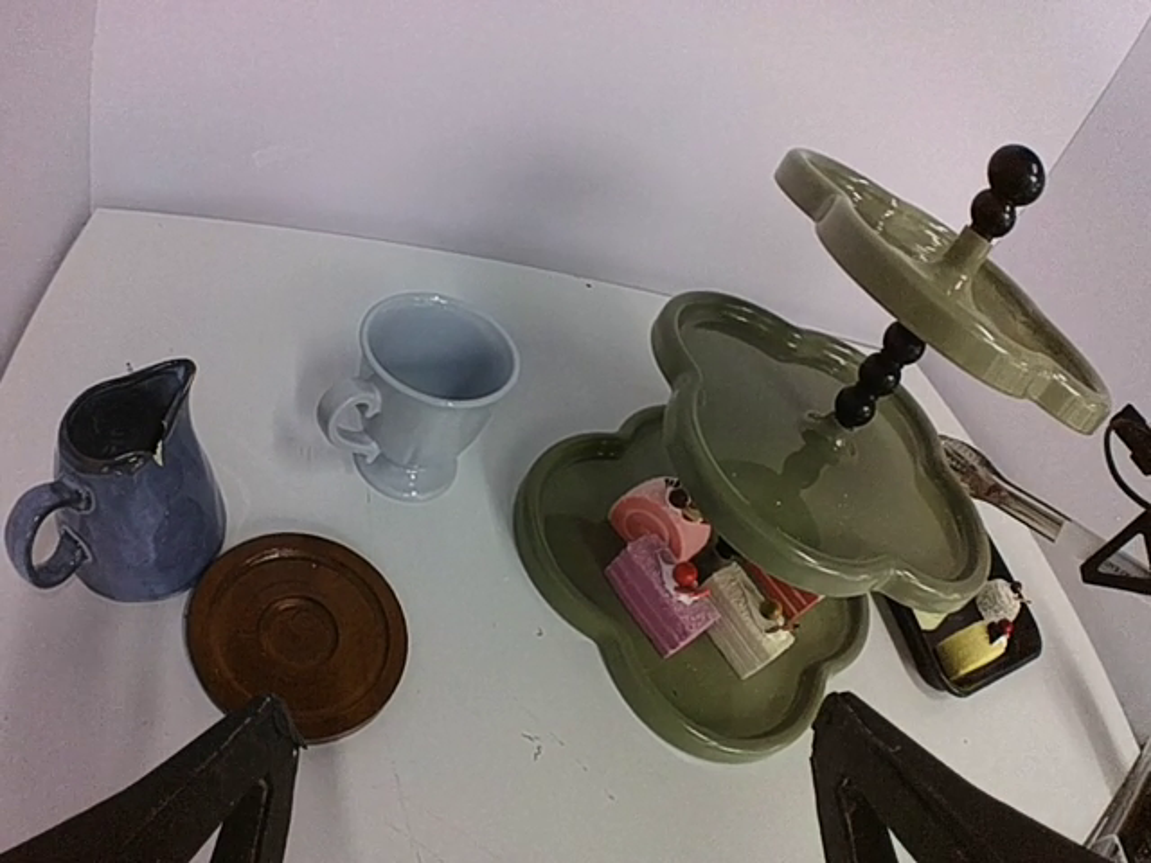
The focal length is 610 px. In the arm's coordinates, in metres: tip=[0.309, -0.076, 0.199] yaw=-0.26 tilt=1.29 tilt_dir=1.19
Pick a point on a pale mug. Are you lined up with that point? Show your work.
Pale mug: pixel (437, 364)
Spot straight below the gripper: (386, 846)
Gap right in the picture ≈ -0.024 m (measured parallel to the ground, though from here the point appears right of the landing spot)
Gap up in the picture ≈ 0.249 m
Picture right, in the arm's axes = (cos(yaw), sin(yaw)) = (cos(-0.26), sin(-0.26)) = (0.966, -0.257)
Picture up, in the arm's axes = (-sin(yaw), cos(yaw)) = (0.257, 0.966)
Move = gap right * picture right + gap up * picture up = -0.024 * (0.966, -0.257) + 0.249 * (0.257, 0.966) = (0.041, 0.247) m
Goal = tip + move = (0.309, -0.076) + (0.041, 0.247) = (0.350, 0.171) m
Distance to move = sqrt(0.041^2 + 0.247^2) = 0.250 m
Lined up (within 0.02 m)? 0.250 >= 0.02, so no
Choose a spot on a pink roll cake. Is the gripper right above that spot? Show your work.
Pink roll cake: pixel (657, 507)
Spot straight below the gripper: (386, 846)
Gap right in the picture ≈ 0.125 m
Gap up in the picture ≈ 0.201 m
Picture right, in the arm's axes = (cos(yaw), sin(yaw)) = (cos(-0.26), sin(-0.26)) = (0.966, -0.257)
Picture up, in the arm's axes = (-sin(yaw), cos(yaw)) = (0.257, 0.966)
Move = gap right * picture right + gap up * picture up = 0.125 * (0.966, -0.257) + 0.201 * (0.257, 0.966) = (0.172, 0.162) m
Goal = tip + move = (0.309, -0.076) + (0.172, 0.162) = (0.481, 0.086) m
Distance to move = sqrt(0.172^2 + 0.162^2) = 0.236 m
Lined up (within 0.02 m)? 0.236 >= 0.02, so no
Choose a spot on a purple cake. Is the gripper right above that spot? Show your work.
Purple cake: pixel (673, 619)
Spot straight below the gripper: (386, 846)
Gap right in the picture ≈ 0.137 m
Gap up in the picture ≈ 0.135 m
Picture right, in the arm's axes = (cos(yaw), sin(yaw)) = (cos(-0.26), sin(-0.26)) = (0.966, -0.257)
Picture up, in the arm's axes = (-sin(yaw), cos(yaw)) = (0.257, 0.966)
Move = gap right * picture right + gap up * picture up = 0.137 * (0.966, -0.257) + 0.135 * (0.257, 0.966) = (0.167, 0.095) m
Goal = tip + move = (0.309, -0.076) + (0.167, 0.095) = (0.476, 0.019) m
Distance to move = sqrt(0.167^2 + 0.095^2) = 0.192 m
Lined up (within 0.02 m)? 0.192 >= 0.02, so no
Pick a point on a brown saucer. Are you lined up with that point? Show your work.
Brown saucer: pixel (294, 619)
Spot straight below the gripper: (386, 846)
Gap right in the picture ≈ -0.062 m
Gap up in the picture ≈ 0.100 m
Picture right, in the arm's axes = (cos(yaw), sin(yaw)) = (cos(-0.26), sin(-0.26)) = (0.966, -0.257)
Picture up, in the arm's axes = (-sin(yaw), cos(yaw)) = (0.257, 0.966)
Move = gap right * picture right + gap up * picture up = -0.062 * (0.966, -0.257) + 0.100 * (0.257, 0.966) = (-0.034, 0.113) m
Goal = tip + move = (0.309, -0.076) + (-0.034, 0.113) = (0.275, 0.037) m
Distance to move = sqrt((-0.034)^2 + 0.113^2) = 0.118 m
Lined up (within 0.02 m)? 0.118 >= 0.02, so no
